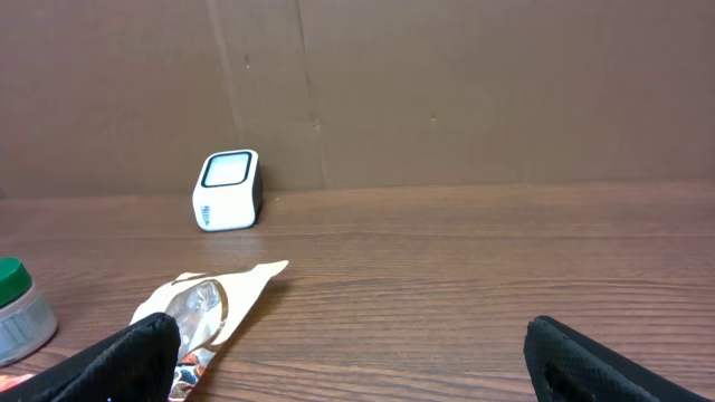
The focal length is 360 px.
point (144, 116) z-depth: 65.6 centimetres.
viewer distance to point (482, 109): 54.9 centimetres.
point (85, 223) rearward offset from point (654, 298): 28.9 centimetres.
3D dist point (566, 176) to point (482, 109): 17.5 centimetres.
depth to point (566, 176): 57.0 centimetres.
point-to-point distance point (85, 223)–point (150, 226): 13.9 centimetres.
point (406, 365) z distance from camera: 29.9 centimetres.
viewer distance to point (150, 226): 58.8 centimetres.
